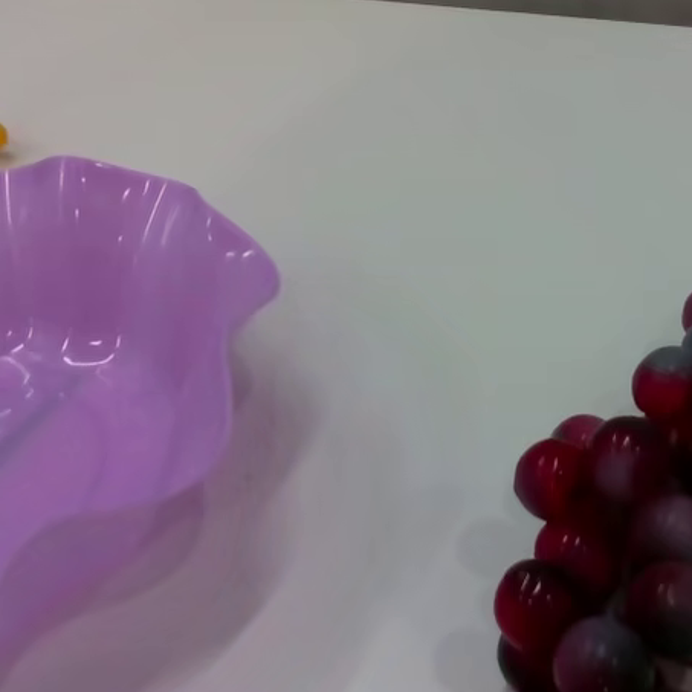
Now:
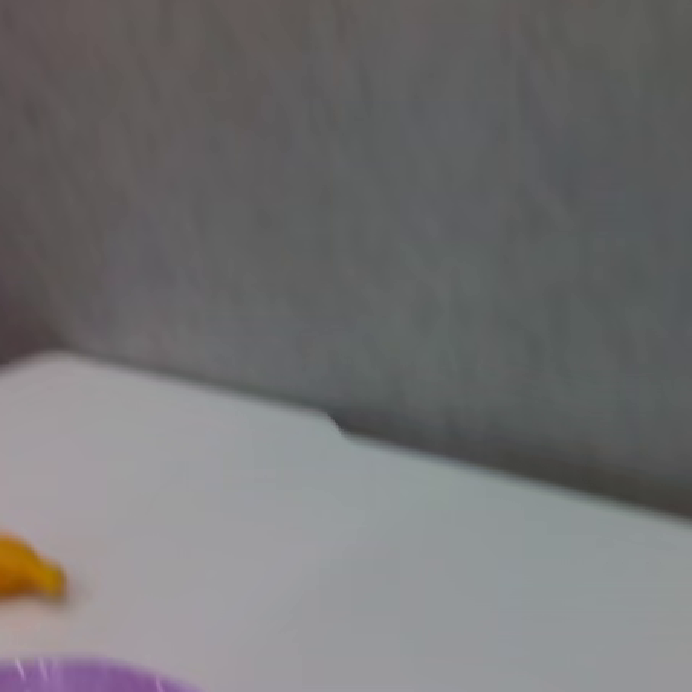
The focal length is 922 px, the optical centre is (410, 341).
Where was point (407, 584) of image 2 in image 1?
[395, 115]
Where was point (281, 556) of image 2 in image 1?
[250, 103]
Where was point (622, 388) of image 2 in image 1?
out of view
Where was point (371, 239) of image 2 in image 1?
out of view
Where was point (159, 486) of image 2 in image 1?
[99, 52]
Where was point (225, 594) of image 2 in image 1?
[193, 140]
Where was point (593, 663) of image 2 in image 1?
[610, 162]
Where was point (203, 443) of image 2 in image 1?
[142, 11]
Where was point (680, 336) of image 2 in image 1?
out of view
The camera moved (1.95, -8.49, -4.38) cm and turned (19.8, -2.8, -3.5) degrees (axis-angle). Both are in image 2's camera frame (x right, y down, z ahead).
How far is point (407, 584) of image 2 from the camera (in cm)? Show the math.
Match in image 1: (395, 115)
Lens distortion: small
With the camera's turn undone = (395, 115) rotated by (-19.8, 2.8, 3.5) degrees = (444, 439)
Disparity in y = 439 − 584 = -145 px
Pixels from centre = 439 − 341 = 98 px
Depth = (focal length × move down − pixels from centre × move ahead) / disparity = (922 × (-8.49) − 98 × (-4.38)) / (-145) = (-7827.78 − (-429.24)) / (-145) = -7398.54 / (-145) = 51.0 cm
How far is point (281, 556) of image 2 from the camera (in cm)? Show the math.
Match in image 1: (250, 103)
Lens distortion: small
With the camera's turn undone = (250, 103) rotated by (-19.8, 2.8, 3.5) degrees = (305, 420)
Disparity in y = 420 − 556 = -136 px
Pixels from centre = 420 − 341 = 79 px
Depth = (focal length × move down − pixels from centre × move ahead) / disparity = (922 × (-8.49) − 79 × (-4.38)) / (-136) = (-7827.78 − (-346.02)) / (-136) = -7481.76 / (-136) = 55.0 cm
